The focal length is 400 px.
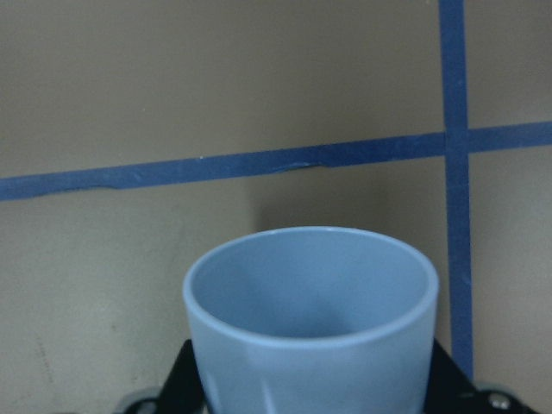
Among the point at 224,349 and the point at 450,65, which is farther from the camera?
the point at 450,65

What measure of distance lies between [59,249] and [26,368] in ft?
0.200

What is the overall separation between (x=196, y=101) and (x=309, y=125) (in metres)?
0.048

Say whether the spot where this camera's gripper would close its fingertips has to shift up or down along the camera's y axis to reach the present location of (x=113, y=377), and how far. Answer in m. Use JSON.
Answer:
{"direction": "down", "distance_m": 0.021}

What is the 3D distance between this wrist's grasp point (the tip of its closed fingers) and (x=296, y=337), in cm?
0.8

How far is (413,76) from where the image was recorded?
16.3 centimetres

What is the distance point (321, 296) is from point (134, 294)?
0.276 ft

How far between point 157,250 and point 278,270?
5.7 cm

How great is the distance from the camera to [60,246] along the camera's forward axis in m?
0.175

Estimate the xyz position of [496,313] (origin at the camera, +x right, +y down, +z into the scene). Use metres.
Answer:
(0.100, 0.048, 0.182)

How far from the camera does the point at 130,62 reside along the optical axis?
0.530 feet

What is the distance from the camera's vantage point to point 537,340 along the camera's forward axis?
185mm

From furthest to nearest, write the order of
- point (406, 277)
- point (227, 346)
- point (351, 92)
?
point (351, 92)
point (406, 277)
point (227, 346)

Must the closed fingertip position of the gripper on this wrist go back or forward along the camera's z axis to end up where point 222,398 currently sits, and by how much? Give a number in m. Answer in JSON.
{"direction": "back", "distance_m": 0.049}

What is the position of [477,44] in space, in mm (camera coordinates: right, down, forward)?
(81, -66, 161)

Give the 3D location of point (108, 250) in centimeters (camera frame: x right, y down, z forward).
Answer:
(-7.4, 1.8, 17.5)

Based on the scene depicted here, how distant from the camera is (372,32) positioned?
6.30 inches

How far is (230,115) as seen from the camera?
165 mm

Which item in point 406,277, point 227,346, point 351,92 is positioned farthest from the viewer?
point 351,92

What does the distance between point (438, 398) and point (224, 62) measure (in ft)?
0.468

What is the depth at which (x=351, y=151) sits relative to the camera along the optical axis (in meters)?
0.169

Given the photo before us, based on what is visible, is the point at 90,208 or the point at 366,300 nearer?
the point at 366,300

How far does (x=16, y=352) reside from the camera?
18.3 cm

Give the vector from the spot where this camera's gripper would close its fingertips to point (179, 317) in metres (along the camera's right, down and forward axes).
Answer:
(-0.056, -0.008, 0.021)

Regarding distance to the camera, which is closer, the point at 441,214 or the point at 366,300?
the point at 366,300

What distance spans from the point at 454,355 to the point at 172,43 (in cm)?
18.6

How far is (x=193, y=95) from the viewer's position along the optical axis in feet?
0.538
